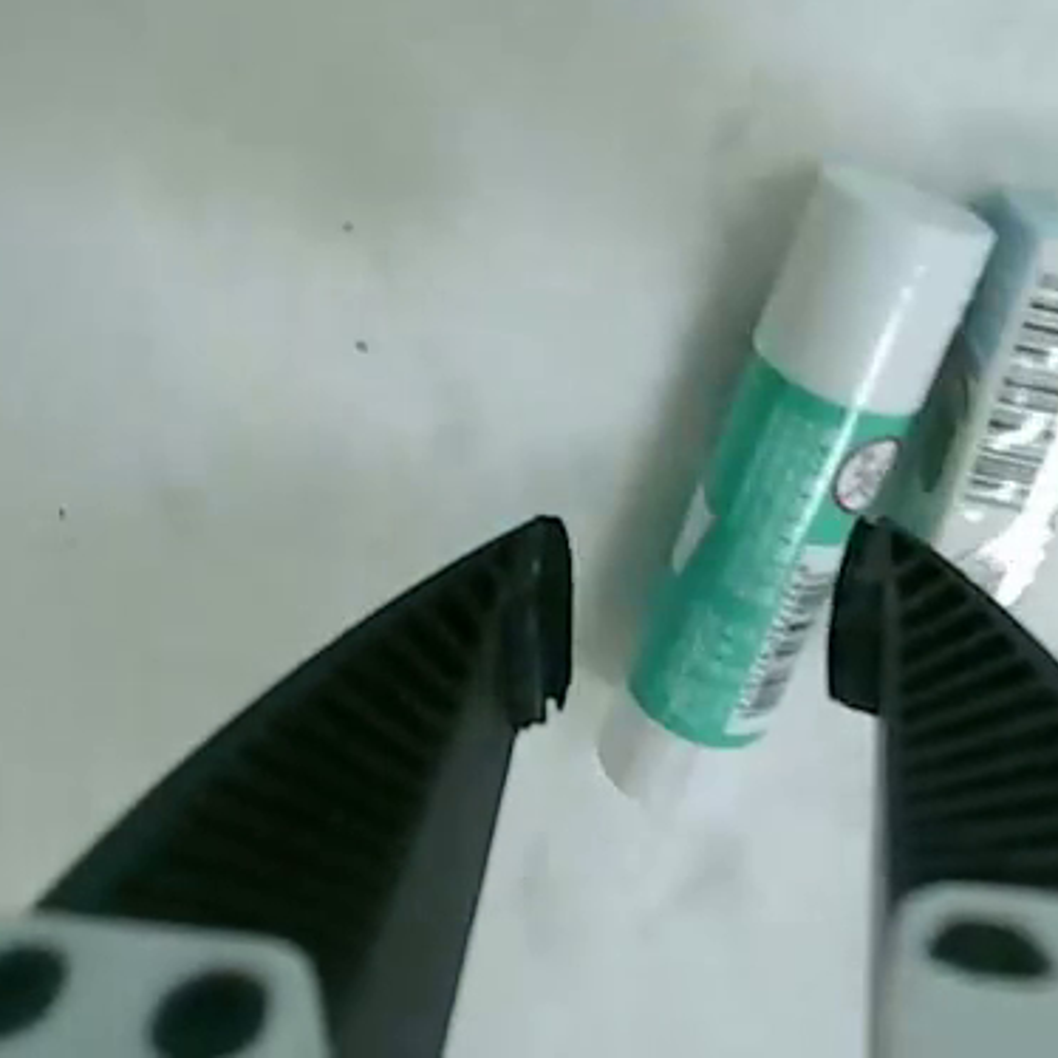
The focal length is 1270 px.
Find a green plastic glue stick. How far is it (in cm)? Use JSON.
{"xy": [886, 258], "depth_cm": 14.1}
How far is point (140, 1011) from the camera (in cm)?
6.9
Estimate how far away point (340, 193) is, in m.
0.16
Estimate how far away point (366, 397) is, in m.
0.17
